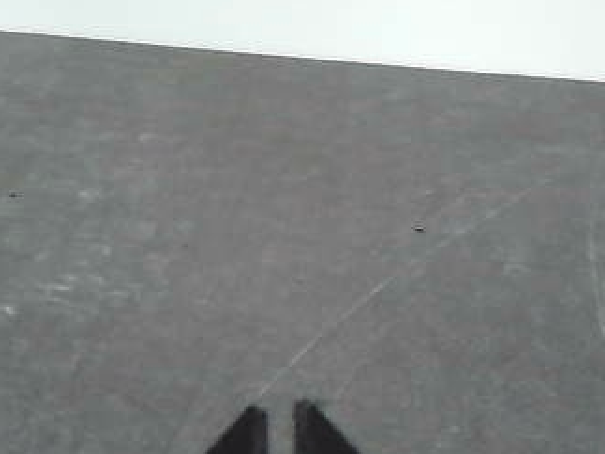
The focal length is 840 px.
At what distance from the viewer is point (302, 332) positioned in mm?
376

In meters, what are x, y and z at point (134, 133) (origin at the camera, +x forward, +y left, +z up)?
(0.547, 0.110, 0.062)

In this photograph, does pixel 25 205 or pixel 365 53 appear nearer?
pixel 25 205

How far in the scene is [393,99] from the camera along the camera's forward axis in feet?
2.123

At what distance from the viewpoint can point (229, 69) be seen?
67.5cm

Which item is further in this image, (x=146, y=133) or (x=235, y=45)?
(x=235, y=45)

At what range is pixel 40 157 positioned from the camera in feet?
1.654

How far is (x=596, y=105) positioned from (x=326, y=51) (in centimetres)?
21.9

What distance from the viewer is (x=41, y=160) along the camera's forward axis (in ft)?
1.638

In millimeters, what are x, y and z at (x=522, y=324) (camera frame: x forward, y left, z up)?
(395, -102, -46)

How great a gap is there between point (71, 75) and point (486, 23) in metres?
0.329

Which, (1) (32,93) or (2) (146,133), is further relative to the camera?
(1) (32,93)

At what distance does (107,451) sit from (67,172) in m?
0.230

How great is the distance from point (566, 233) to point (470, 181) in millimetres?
74

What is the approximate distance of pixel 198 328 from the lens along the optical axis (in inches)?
14.58

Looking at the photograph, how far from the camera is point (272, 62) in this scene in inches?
27.53

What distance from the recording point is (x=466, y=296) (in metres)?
0.412

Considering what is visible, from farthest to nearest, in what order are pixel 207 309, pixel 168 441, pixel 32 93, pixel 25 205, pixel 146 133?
1. pixel 32 93
2. pixel 146 133
3. pixel 25 205
4. pixel 207 309
5. pixel 168 441

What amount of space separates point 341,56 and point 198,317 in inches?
15.09

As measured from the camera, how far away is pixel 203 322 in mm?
375

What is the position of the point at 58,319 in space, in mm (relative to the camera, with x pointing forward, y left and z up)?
(367, 107, -41)

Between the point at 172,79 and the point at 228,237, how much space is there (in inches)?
9.48

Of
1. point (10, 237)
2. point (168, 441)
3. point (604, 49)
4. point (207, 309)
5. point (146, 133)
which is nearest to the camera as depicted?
point (168, 441)
